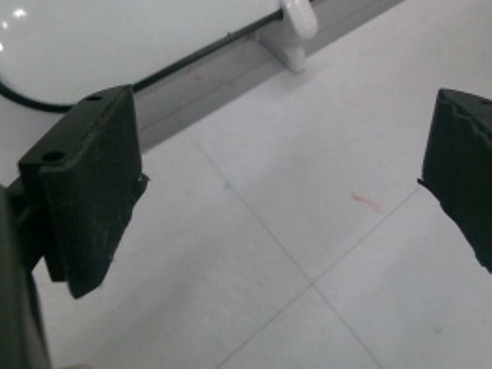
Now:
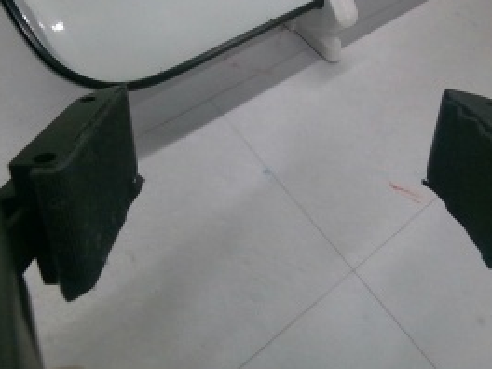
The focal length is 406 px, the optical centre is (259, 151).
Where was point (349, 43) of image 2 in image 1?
[313, 53]
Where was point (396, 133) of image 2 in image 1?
[358, 142]
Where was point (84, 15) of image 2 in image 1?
[32, 38]
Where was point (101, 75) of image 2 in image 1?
[49, 96]
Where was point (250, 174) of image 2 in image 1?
[211, 188]
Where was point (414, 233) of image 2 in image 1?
[374, 244]
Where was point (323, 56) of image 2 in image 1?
[287, 66]
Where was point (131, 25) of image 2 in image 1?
[81, 45]
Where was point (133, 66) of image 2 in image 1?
[84, 86]
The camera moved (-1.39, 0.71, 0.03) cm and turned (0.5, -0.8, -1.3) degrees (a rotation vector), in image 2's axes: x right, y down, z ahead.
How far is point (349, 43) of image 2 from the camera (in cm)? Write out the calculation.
Same point in image 1: (313, 53)
Lens distortion: small
With the camera's turn undone = (313, 53) rotated by (-0.5, 0.8, 1.3) degrees = (321, 58)
Shift in x = 321 − 349 = -28 px
Pixels from centre = 321 − 259 = 62 px
Depth = (focal length × move right − pixels from centre × move ahead) ÷ shift = (406 × (-1.39) − 62 × 0.03) ÷ (-28) = (-564.34 − 1.86) ÷ (-28) = -566.2 ÷ (-28) = 20.2 cm
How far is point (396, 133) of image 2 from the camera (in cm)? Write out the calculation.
Same point in image 1: (358, 142)
Lens distortion: small
With the camera's turn undone = (358, 142) rotated by (-0.5, 0.8, 1.3) degrees = (364, 148)
Shift in x = 364 − 396 = -32 px
Pixels from centre = 364 − 259 = 105 px
Depth = (focal length × move right − pixels from centre × move ahead) ÷ shift = (406 × (-1.39) − 105 × 0.03) ÷ (-32) = (-564.34 − 3.15) ÷ (-32) = -567.49 ÷ (-32) = 17.7 cm
